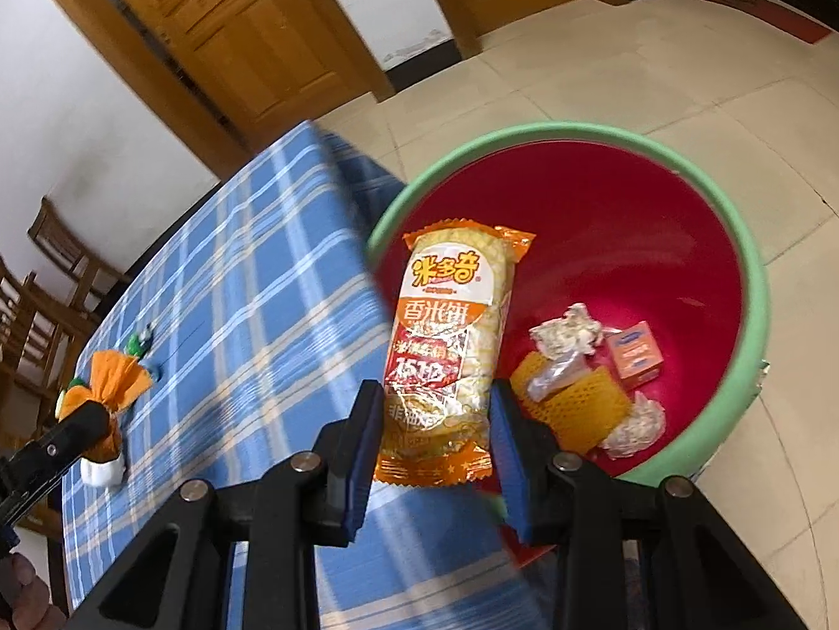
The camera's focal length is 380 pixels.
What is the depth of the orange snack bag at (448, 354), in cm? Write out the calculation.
Real span ≈ 3.6 cm
Edge pixels: (390, 344), (495, 363)
Span in the image = √((495 − 390)² + (363 − 344)²) = 107 px
Distance from the camera = focal length × real span / span in the image = 380 × 3.6 / 107 = 12.8 cm
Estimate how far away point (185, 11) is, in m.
1.18
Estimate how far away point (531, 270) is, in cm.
35.4
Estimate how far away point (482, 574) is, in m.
0.10
